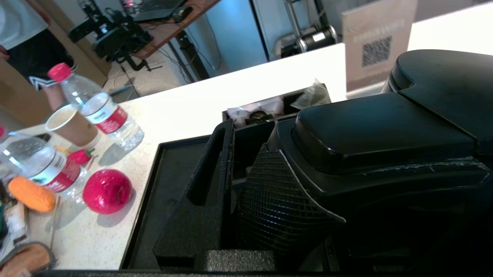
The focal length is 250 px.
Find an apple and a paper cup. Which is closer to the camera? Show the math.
Apple: at (107, 190), depth: about 42.6 cm
Paper cup: at (71, 125), depth: about 56.4 cm
Compare the depths: 42.6 < 56.4
Answer: apple
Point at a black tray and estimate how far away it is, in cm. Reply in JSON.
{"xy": [170, 184], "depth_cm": 46.8}
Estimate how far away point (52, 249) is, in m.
0.460
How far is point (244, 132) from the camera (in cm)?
39.9
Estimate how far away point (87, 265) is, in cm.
41.7
